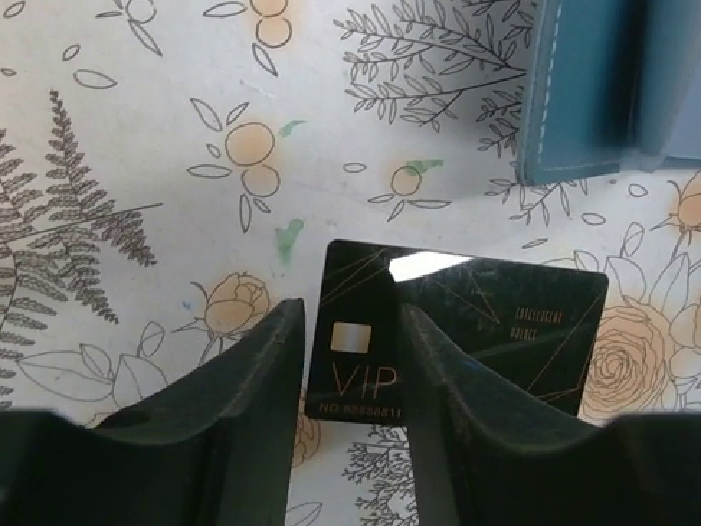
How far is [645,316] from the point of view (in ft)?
0.565

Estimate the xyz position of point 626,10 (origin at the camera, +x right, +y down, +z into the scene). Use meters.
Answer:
(0.058, -0.053, 0.116)

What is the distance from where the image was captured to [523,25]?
0.489 ft

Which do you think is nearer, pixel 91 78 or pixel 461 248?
pixel 91 78

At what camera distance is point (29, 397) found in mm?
156

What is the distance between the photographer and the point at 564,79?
0.103 meters

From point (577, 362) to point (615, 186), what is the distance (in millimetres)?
54

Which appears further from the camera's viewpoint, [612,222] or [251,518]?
[612,222]

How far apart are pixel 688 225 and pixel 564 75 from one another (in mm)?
93

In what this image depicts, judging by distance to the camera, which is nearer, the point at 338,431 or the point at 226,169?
the point at 226,169

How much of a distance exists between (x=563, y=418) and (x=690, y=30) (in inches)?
3.18

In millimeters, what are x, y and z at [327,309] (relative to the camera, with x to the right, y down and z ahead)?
(-6, 13, 160)

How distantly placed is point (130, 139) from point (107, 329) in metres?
0.052

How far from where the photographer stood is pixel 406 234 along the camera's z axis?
15.8 cm

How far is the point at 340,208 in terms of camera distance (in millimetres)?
154

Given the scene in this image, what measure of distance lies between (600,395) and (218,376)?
0.132 metres

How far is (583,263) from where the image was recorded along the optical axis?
0.166 metres

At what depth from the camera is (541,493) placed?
49 mm

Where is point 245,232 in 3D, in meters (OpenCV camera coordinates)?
(-0.028, -0.008, 0.153)

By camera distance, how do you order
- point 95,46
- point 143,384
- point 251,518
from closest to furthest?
point 251,518 < point 95,46 < point 143,384

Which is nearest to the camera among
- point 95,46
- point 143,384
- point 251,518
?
point 251,518

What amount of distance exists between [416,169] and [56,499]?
130mm

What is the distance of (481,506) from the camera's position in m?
0.062
